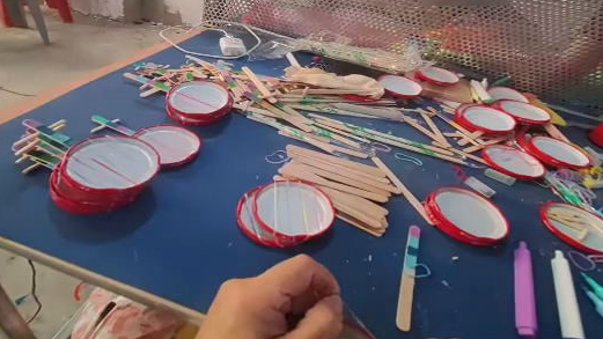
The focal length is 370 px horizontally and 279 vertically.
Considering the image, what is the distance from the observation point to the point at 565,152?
525mm

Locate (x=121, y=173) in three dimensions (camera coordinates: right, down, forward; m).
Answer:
(-0.146, 0.004, 0.301)

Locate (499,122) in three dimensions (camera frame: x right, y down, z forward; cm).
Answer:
(28.5, -9.2, 54.8)

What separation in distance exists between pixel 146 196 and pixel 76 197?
5.9 centimetres

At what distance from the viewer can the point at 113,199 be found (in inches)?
12.04

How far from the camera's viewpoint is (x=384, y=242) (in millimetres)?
367

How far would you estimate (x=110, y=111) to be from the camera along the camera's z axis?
0.420 m

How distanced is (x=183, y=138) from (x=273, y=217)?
5.85 inches

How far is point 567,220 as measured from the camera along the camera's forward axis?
441 millimetres

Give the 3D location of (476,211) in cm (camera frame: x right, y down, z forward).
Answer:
(16.7, 4.8, 39.8)

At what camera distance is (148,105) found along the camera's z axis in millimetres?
437

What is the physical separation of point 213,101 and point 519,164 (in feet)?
1.308

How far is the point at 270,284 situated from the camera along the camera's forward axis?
23.7 centimetres

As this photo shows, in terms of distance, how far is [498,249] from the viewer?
0.392m

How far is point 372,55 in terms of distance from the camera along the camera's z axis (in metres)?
0.620
